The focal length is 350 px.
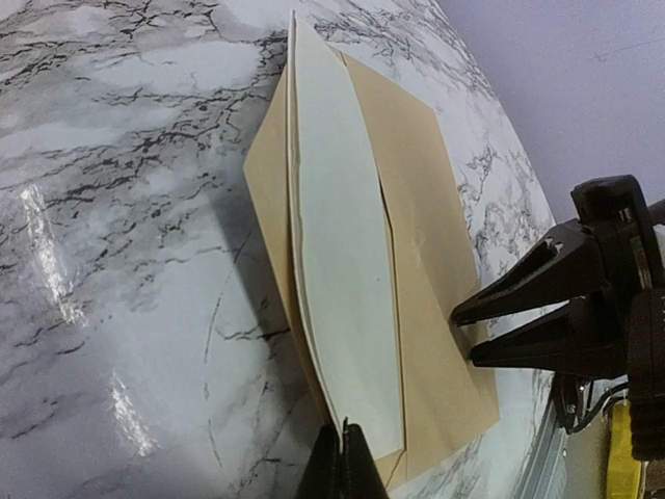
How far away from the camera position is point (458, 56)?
36.0cm

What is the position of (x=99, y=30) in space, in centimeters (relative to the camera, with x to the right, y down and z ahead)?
(-8.5, -8.0, 8.7)

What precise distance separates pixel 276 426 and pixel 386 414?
0.153ft

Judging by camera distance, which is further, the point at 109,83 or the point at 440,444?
the point at 440,444

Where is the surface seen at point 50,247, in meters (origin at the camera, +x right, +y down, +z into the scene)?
(-0.073, -0.002, 0.068)

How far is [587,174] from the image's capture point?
429 mm

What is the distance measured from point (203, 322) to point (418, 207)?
0.13m

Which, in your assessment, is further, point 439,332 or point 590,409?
point 590,409

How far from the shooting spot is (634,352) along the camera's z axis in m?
0.11

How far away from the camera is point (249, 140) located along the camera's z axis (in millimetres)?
120

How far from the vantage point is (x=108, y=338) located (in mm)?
73

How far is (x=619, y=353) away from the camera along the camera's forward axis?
120 millimetres

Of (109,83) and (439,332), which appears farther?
(439,332)

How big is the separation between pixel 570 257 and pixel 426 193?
88mm

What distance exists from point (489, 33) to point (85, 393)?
23.41 inches

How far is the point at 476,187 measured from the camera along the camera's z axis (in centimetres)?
25.3

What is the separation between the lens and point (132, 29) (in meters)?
0.10

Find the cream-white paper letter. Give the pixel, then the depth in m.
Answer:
(343, 260), 0.129 m
